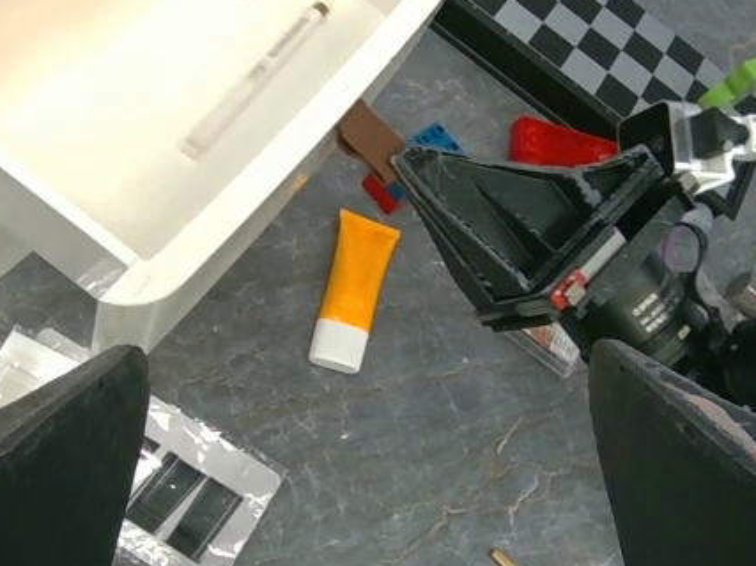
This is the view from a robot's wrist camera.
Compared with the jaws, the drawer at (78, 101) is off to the left.
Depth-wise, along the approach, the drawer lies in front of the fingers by 192 mm.
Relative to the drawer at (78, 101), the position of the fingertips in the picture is lower.
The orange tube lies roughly 390 mm from the fingertips.
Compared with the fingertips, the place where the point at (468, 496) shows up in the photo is lower.
